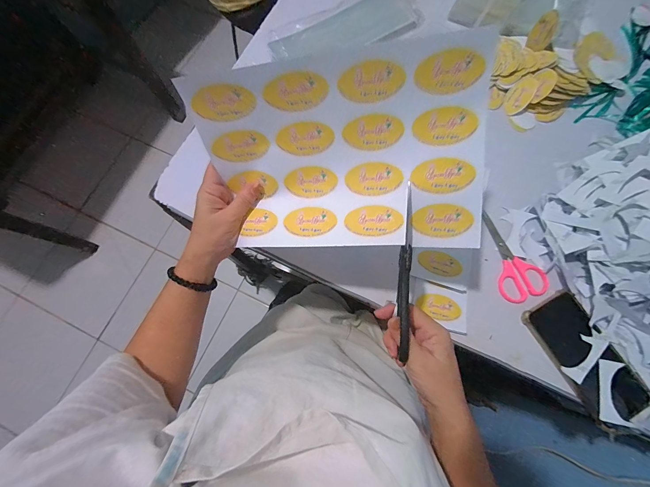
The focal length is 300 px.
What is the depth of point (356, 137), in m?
0.287
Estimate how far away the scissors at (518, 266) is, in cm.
44.0
